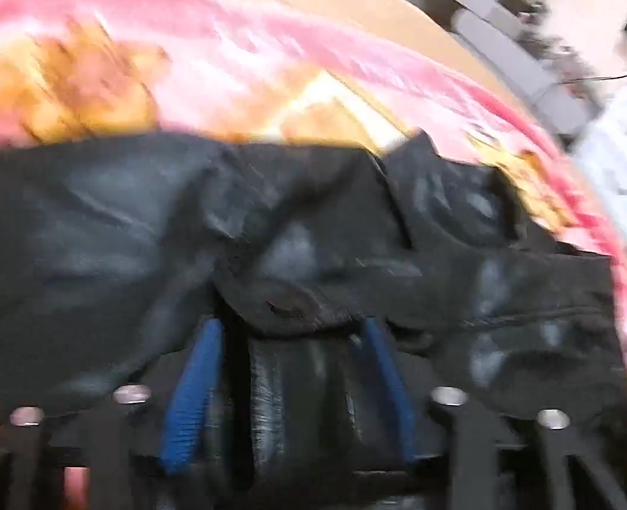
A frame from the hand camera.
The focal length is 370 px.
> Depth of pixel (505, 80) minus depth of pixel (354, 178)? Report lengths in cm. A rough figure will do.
131 cm.
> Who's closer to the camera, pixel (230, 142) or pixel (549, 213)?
Pixel (230, 142), I think.
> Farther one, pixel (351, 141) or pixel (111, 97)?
Probably pixel (351, 141).
